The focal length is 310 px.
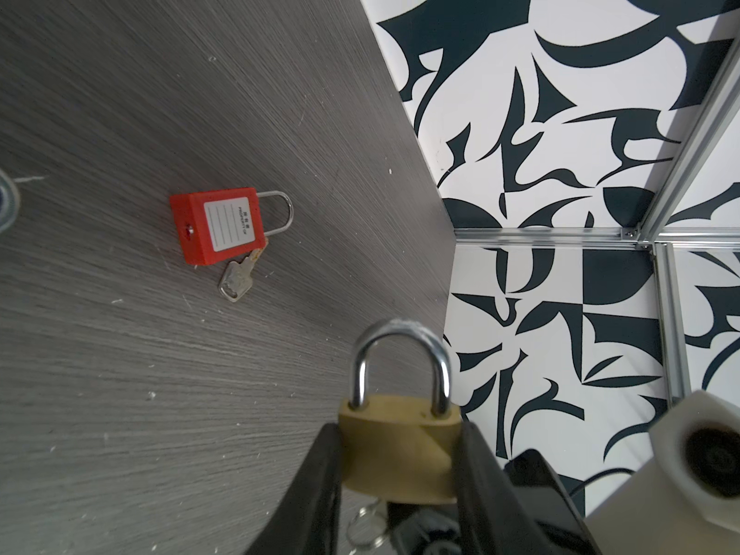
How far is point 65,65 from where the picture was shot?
0.485 feet

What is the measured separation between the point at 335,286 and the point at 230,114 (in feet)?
0.57

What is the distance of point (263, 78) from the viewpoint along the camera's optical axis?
0.24 meters

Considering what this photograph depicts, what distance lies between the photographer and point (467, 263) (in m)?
0.82

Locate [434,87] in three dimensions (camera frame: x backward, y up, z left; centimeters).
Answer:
(-47.1, 28.0, -10.4)

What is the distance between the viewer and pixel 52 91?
0.14 metres

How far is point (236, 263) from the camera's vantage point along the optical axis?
22.7 centimetres

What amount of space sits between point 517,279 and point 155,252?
29.36 inches

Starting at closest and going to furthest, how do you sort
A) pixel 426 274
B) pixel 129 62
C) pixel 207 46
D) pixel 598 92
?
1. pixel 129 62
2. pixel 207 46
3. pixel 598 92
4. pixel 426 274

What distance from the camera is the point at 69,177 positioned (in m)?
0.15

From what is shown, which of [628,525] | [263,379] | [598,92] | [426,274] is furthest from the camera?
[426,274]

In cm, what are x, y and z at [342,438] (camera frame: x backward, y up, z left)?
(-9.2, -4.3, 0.7)

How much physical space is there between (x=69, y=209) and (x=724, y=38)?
0.62m

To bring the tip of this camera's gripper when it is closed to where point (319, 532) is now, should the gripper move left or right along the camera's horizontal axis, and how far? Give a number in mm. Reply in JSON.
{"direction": "left", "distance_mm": 19}

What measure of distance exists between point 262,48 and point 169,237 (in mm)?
153

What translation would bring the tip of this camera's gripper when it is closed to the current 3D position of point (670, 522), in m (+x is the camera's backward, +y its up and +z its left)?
(-0.012, -0.038, -0.103)

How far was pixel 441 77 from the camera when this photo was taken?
45.4 centimetres

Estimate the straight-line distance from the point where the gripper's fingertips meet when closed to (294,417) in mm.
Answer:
220

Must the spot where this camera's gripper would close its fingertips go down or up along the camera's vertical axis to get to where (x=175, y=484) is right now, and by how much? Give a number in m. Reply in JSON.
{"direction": "down", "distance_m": 0.070}

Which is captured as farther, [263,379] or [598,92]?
[598,92]

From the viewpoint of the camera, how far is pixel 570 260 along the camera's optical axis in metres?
0.70

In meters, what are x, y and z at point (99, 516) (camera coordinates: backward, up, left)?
(-0.173, -0.111, 0.134)

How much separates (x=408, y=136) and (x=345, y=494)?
465 millimetres

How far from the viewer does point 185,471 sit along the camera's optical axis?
0.21 m

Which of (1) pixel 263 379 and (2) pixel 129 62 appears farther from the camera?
(1) pixel 263 379

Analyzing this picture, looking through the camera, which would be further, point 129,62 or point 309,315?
point 309,315
